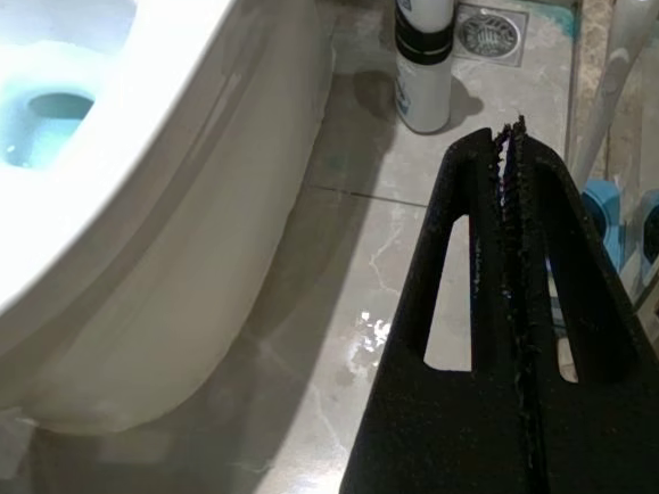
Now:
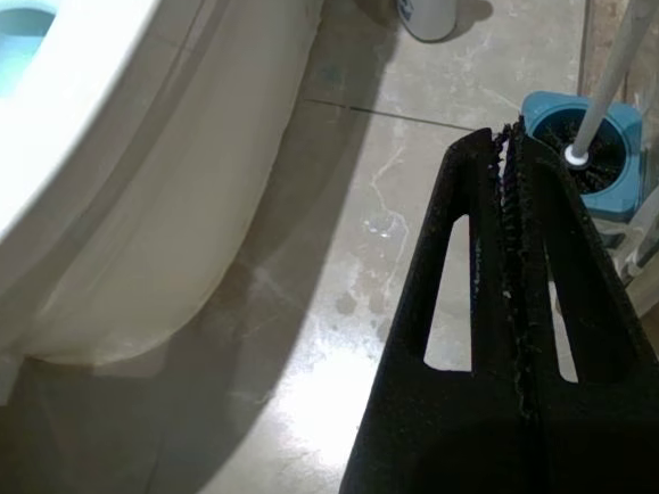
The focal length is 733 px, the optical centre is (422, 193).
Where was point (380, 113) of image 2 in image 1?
[379, 198]
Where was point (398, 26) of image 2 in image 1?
[396, 120]
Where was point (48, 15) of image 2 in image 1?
[85, 100]
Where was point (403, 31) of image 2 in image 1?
[400, 124]
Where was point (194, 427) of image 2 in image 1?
out of view
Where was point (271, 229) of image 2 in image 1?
[275, 305]
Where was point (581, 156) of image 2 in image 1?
hidden
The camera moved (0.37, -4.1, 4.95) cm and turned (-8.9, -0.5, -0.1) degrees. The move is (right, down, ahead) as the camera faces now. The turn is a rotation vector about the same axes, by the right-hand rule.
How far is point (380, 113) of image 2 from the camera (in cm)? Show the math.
Same point in image 1: (379, 198)
Lens distortion: small
Without the rotation = (379, 198) rotated by (8.9, 0.5, 0.1) degrees = (385, 83)
Parallax in y = 83 − 113 = -30 px
Pixels from centre = 83 − 193 = -110 px
Depth = (focal length × move down − pixels from centre × move ahead) ÷ parallax = (733 × (-4.1) − (-110) × 4.95) ÷ (-30) = (-3005.3 − (-544.5)) ÷ (-30) = -2460.8 ÷ (-30) = 82.0 cm
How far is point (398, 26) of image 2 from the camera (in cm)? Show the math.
Same point in image 1: (396, 120)
Lens distortion: small
Without the rotation = (396, 120) rotated by (8.9, 0.5, 0.1) degrees = (402, 2)
Parallax in y = 2 − 26 = -24 px
Pixels from centre = 2 − 193 = -191 px
Depth = (focal length × move down − pixels from centre × move ahead) ÷ parallax = (733 × (-4.1) − (-191) × 4.95) ÷ (-24) = (-3005.3 − (-945.45)) ÷ (-24) = -2059.85 ÷ (-24) = 85.8 cm
